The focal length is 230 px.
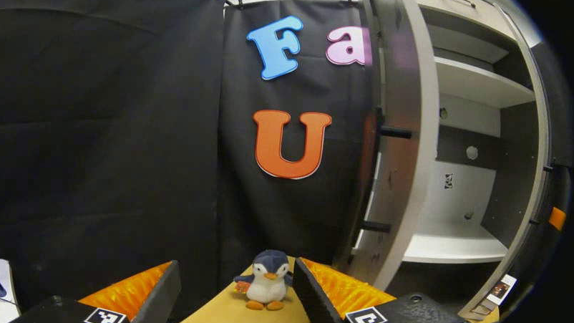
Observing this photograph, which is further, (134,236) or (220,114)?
(220,114)

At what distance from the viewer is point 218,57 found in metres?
0.849

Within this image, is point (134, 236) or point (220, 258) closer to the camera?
point (134, 236)

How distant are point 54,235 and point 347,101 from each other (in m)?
1.155

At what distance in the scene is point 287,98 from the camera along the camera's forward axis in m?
0.897

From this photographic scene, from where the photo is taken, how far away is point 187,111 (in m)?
0.755

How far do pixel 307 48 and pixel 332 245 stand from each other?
95.3cm

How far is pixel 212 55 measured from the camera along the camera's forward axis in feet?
2.687

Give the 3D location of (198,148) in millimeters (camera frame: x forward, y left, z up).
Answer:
(818, 332, 57)

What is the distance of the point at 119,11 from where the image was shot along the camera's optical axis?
1.438ft

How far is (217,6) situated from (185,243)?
120.8 cm

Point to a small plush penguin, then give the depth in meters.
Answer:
(267, 280), 0.545 meters

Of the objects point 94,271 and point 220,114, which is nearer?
point 94,271

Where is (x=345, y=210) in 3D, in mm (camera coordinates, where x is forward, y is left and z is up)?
(907, -247, -223)

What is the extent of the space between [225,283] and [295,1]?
5.390 ft

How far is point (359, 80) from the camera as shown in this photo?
32.83 inches

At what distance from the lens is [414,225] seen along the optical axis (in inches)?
5.96

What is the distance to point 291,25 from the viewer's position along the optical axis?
0.835m

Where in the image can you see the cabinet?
(474, 141)
